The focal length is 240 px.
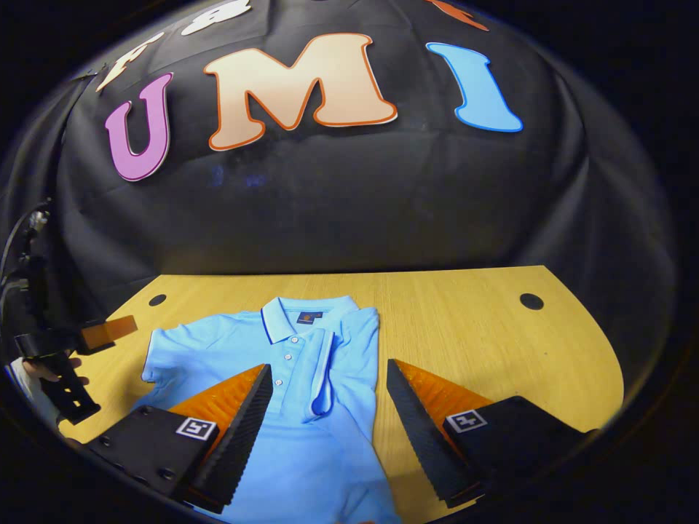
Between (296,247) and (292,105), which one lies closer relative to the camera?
(292,105)

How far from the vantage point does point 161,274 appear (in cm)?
53.2

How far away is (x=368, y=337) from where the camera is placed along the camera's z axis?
12.62 inches

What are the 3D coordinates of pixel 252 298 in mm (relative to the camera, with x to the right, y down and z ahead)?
(-200, 84, 444)

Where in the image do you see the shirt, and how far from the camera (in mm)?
(306, 408), 205 mm

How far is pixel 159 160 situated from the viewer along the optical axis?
317mm

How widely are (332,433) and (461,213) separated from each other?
47.4 centimetres

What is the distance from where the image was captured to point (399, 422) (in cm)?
20.1

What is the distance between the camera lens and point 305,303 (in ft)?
1.34

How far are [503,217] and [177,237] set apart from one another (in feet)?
2.52

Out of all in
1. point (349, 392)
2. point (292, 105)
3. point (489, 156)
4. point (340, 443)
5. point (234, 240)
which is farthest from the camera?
point (234, 240)

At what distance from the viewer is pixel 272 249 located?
1.593ft

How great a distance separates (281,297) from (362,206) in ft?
0.85

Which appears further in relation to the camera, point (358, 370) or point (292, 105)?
point (292, 105)

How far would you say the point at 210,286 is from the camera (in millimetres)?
489

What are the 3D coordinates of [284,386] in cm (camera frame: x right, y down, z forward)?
(-8.1, 18.1, 25.1)

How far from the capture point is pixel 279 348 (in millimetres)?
309

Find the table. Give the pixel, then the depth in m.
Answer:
(481, 327), 0.324 m

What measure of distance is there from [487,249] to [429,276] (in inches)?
6.71
